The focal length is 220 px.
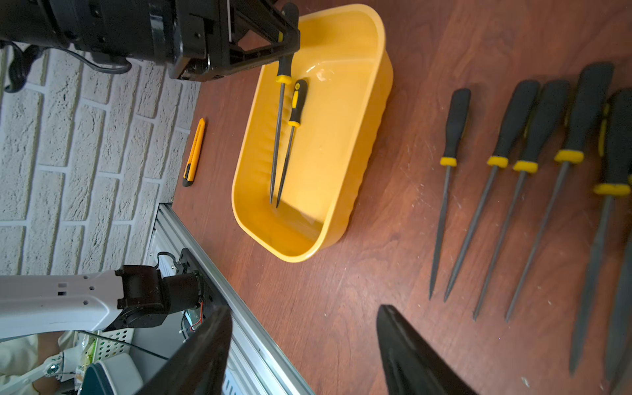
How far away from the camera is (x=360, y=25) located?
0.725 ft

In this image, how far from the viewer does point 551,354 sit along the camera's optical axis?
15.4cm

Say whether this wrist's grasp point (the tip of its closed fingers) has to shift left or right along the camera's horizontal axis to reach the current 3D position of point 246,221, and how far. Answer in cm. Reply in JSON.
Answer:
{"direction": "left", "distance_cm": 7.8}

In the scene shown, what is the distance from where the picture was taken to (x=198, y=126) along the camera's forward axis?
1.692 feet

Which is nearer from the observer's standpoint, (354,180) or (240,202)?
(354,180)

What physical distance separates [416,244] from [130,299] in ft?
1.31

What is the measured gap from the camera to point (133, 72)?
1.666 feet

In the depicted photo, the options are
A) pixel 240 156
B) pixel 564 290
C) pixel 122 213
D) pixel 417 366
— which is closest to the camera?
pixel 417 366

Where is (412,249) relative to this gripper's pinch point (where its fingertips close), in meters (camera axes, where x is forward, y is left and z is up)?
(0.119, -0.102, 0.001)

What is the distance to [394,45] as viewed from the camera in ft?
0.79

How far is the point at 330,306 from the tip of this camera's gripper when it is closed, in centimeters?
18.9

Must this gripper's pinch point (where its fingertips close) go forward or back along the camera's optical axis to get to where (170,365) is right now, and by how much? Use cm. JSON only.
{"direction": "back", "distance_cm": 4.0}

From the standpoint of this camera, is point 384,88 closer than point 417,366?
No

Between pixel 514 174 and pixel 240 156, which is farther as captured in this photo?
pixel 240 156

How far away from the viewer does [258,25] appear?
19.0cm

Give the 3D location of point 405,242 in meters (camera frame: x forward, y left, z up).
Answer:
(0.218, -0.098, -0.044)

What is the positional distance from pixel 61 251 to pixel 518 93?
2.776 feet

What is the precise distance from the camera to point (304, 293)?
29.2 centimetres

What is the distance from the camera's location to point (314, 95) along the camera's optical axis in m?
0.30

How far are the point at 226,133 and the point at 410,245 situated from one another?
0.39 meters

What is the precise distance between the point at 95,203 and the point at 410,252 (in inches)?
27.37

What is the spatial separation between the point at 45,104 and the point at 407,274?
0.69 meters

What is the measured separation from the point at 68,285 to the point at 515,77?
528mm

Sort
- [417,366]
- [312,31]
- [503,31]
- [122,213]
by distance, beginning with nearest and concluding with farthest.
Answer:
[417,366]
[503,31]
[312,31]
[122,213]

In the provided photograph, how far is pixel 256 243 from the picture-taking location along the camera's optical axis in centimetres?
36.3

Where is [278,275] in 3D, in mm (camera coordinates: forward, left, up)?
(324, 40, -109)

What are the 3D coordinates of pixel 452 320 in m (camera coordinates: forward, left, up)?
(0.189, -0.126, -0.100)
